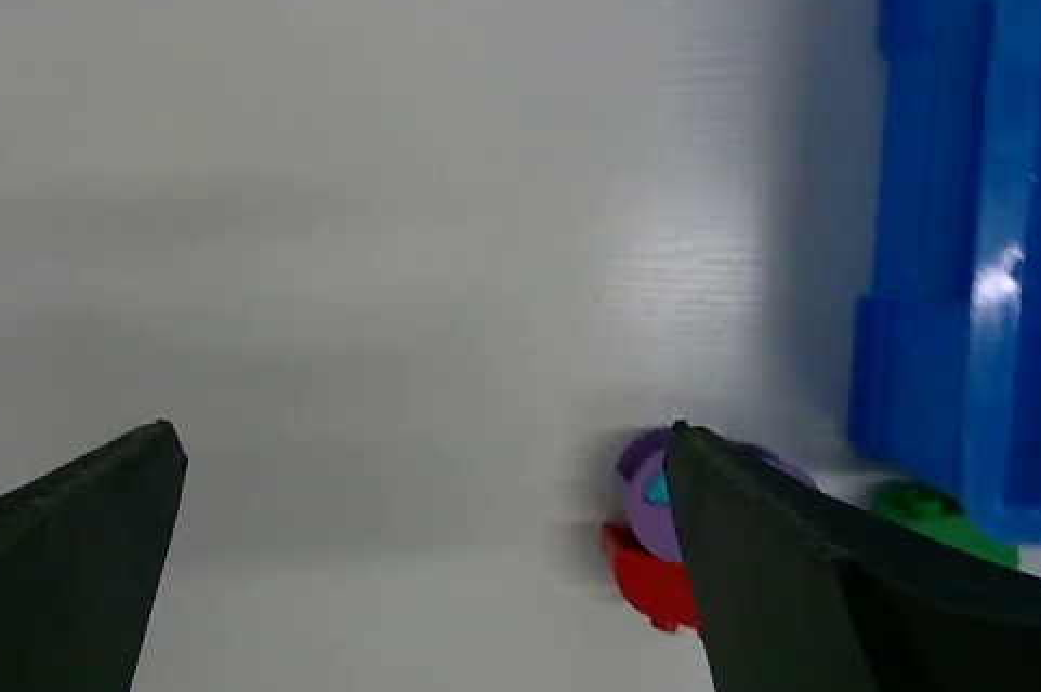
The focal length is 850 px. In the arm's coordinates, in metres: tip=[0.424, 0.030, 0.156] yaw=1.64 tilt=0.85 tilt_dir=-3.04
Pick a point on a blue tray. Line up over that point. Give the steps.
Blue tray: at (1000, 314)
Going straight down, the gripper lands at: (457, 382)
Error right in the image ≈ 0.138 m
Error up in the image ≈ 0.022 m
Image right, in the arm's axes = (cos(yaw), sin(yaw)) = (cos(1.64), sin(1.64)) = (-0.069, 0.998)
Image up, in the arm's axes = (-sin(yaw), cos(yaw)) = (-0.998, -0.069)
Move = error right · image right + error up · image up = 0.138 · (-0.069, 0.998) + 0.022 · (-0.998, -0.069) = (-0.031, 0.136) m
Goal = tip + move = (0.424, 0.030) + (-0.031, 0.136) = (0.393, 0.166) m
Distance to move = √((-0.031)² + 0.136²) = 0.139 m
Lined up before moving (within 0.02 m)? 0.139 ≥ 0.02, so no
